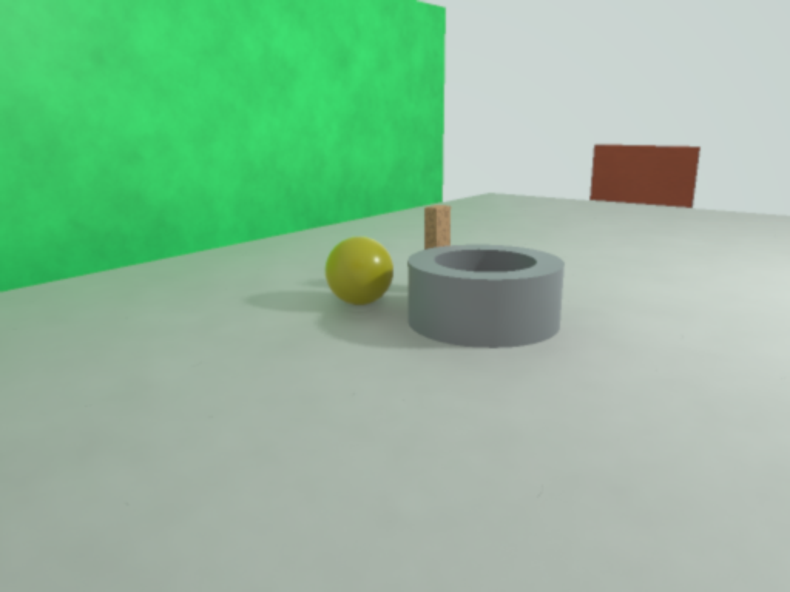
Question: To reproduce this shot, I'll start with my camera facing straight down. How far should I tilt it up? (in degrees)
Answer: 74

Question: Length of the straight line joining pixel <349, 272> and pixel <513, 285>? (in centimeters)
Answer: 13.7

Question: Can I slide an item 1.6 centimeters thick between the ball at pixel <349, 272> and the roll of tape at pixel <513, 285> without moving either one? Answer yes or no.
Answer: yes

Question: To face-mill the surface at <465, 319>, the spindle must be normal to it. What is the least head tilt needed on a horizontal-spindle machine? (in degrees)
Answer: 0

